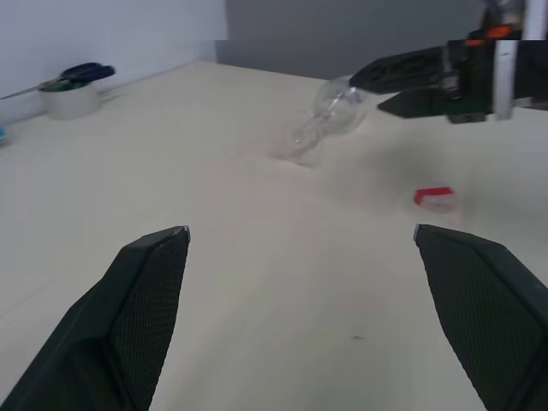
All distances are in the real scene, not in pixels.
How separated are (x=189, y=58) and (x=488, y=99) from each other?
0.751 meters

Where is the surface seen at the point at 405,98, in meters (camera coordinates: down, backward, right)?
(-0.090, -0.279, 0.109)

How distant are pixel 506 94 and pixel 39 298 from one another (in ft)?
1.215

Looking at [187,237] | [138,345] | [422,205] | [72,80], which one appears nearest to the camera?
[138,345]

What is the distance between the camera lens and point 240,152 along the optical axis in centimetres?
43.1

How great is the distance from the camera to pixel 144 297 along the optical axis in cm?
7.0

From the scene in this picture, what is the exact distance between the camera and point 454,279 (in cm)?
8.2

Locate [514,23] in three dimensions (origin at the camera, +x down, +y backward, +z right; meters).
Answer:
(-0.123, -0.223, 0.160)

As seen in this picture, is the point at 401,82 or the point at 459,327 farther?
the point at 401,82

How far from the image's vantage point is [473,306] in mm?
74

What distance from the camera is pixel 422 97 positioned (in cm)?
26.6

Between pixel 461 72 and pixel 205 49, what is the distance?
76.2 centimetres

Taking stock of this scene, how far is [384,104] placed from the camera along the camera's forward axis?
0.982ft

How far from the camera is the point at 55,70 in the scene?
1.923 ft

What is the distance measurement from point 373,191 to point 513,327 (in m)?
0.301

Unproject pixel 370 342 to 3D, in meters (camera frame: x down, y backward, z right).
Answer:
(0.087, -0.214, 0.061)

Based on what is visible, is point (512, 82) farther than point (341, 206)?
No

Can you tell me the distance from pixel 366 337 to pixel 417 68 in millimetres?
194

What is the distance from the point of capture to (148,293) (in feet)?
0.236

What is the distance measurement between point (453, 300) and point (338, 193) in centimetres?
27.6

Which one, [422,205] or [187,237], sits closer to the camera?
[187,237]

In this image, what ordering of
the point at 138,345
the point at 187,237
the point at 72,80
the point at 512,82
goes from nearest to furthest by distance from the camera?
the point at 138,345, the point at 187,237, the point at 512,82, the point at 72,80

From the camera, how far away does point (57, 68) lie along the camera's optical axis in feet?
1.933
